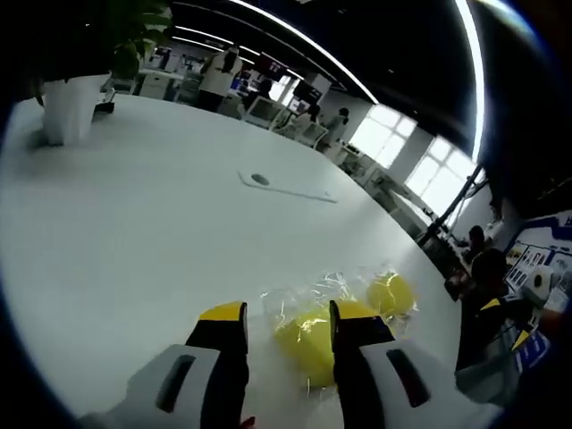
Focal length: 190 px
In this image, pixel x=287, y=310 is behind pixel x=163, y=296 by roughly six centimetres.
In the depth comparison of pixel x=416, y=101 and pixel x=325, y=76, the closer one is pixel x=416, y=101.
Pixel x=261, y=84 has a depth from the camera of two hundred thirty-four centimetres.
